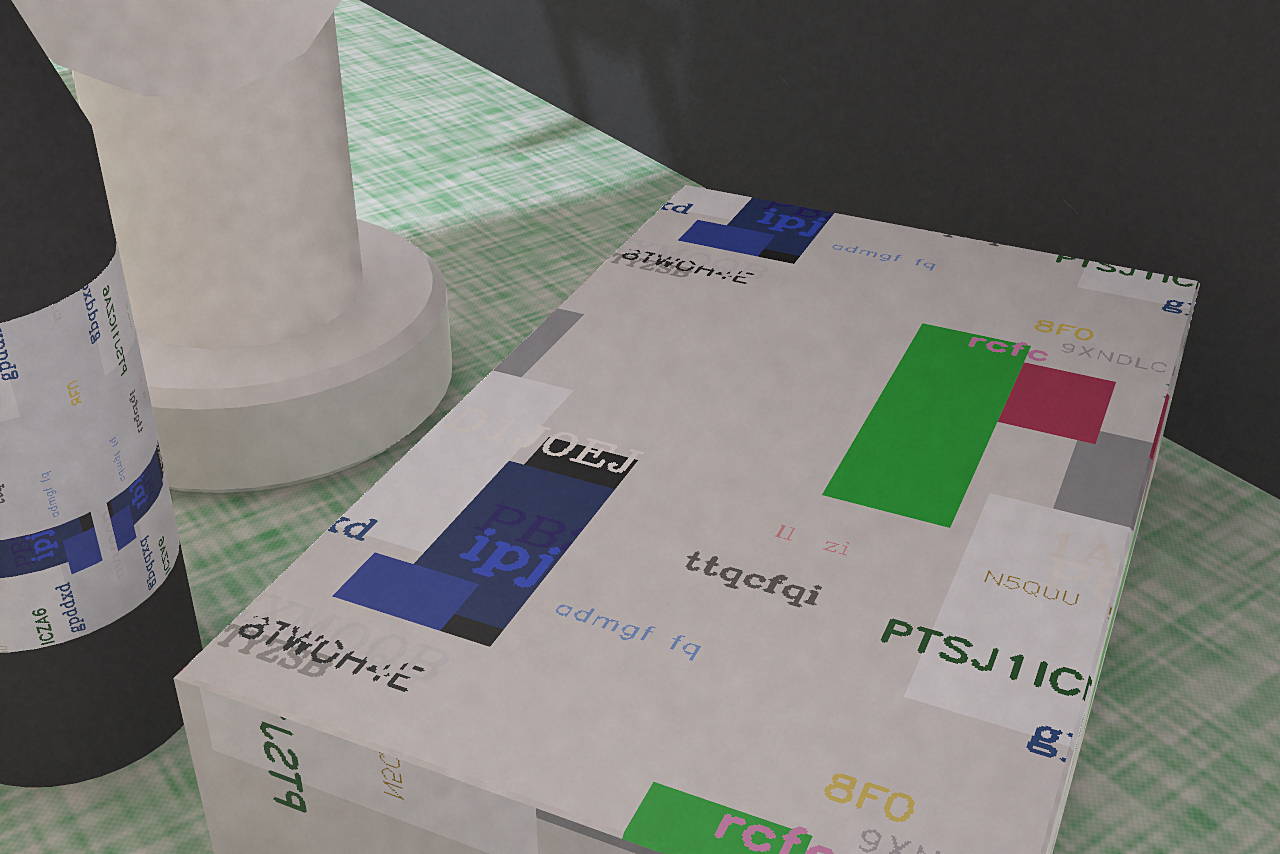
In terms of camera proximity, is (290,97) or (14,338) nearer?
(14,338)

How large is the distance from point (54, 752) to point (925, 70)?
33.0cm

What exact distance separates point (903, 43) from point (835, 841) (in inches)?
12.54

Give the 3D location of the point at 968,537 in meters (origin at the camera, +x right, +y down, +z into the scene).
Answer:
(0.068, 0.023, 0.299)

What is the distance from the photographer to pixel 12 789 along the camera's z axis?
12.71 inches

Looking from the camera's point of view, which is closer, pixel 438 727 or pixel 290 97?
pixel 438 727

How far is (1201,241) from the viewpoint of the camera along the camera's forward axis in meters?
0.411

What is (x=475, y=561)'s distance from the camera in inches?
11.47

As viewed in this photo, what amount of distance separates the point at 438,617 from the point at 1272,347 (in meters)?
0.255

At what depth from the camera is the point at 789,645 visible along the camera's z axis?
0.889ft

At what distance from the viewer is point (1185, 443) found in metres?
0.438

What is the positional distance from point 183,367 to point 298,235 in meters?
0.049

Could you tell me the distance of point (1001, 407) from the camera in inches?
13.41

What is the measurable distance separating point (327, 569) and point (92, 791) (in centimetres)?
8.6

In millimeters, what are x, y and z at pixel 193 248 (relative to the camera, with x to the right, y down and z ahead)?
(-122, -49, 398)

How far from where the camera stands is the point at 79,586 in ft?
0.984

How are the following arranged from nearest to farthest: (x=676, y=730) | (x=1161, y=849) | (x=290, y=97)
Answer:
(x=676, y=730) < (x=1161, y=849) < (x=290, y=97)

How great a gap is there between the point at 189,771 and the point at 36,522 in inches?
2.88

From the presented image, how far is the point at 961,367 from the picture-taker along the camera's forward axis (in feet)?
1.167

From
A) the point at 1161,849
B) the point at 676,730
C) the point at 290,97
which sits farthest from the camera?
the point at 290,97

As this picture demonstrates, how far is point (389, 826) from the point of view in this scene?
0.259 meters

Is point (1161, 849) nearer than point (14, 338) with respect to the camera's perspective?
No

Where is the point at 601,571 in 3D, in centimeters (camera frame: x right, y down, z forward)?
(-0.8, 2.9, 28.9)
